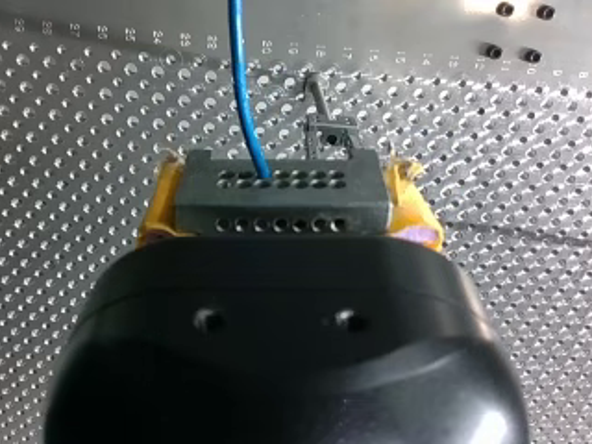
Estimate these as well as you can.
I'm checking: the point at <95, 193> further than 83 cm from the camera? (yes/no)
no
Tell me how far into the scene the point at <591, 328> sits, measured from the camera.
55.6 cm
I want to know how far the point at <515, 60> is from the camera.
42.7 cm
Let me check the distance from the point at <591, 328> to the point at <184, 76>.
44.9 cm
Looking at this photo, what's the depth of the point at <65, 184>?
45.6 cm
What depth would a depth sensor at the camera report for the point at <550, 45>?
42.4 cm
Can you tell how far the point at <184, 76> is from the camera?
41.9 cm
